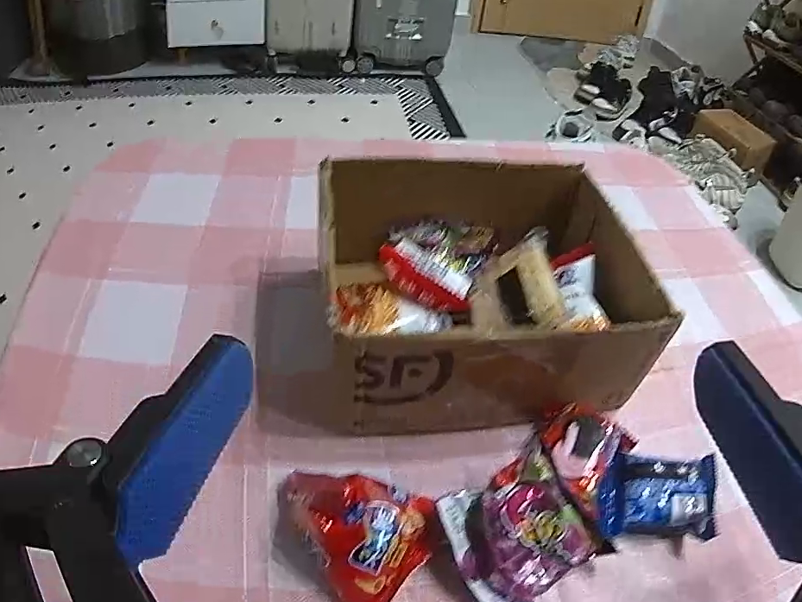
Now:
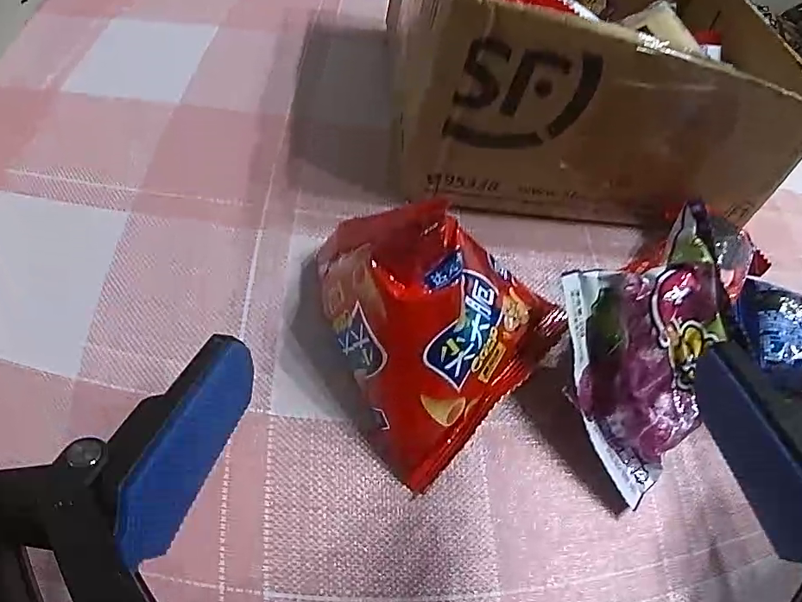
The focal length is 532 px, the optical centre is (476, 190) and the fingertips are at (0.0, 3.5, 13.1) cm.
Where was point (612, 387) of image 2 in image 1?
[488, 560]
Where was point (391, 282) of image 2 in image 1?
[324, 520]
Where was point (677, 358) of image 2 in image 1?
[534, 538]
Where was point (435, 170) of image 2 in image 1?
[358, 419]
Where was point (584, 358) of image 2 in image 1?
[463, 545]
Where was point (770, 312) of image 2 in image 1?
[635, 481]
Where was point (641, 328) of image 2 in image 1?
[496, 528]
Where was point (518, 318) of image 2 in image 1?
[414, 525]
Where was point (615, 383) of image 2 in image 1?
[485, 558]
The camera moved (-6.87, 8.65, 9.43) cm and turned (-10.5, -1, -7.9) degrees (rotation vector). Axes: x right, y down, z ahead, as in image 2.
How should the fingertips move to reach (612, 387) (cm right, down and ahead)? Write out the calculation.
In image 1: (488, 560)
Lens distortion: too large to triangulate
Depth by eye ~ 18.6 cm
Right of the camera ~ 5.1 cm
Down from the camera ~ 7.4 cm
From the fingertips = (right, down, depth) - fingertips = (5.1, 7.4, 18.6) - (0.0, 3.5, 13.1) = (5.1, 3.9, 5.5) cm
Between the fingers? no
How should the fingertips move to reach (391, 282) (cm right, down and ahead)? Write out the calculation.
In image 1: (324, 520)
Lens distortion: too large to triangulate
Depth by eye ~ 17.2 cm
Right of the camera = (x - centre x) * depth / focal length = (391 - 476) * 17.2 / 532 = -2.7 cm
Down from the camera = (y - centre y) * depth / focal length = (282 - 190) * 17.2 / 532 = 3.0 cm
From the fingertips = (right, down, depth) - fingertips = (-2.7, 3.0, 17.2) - (0.0, 3.5, 13.1) = (-2.7, -0.5, 4.1) cm
Between the fingers? no
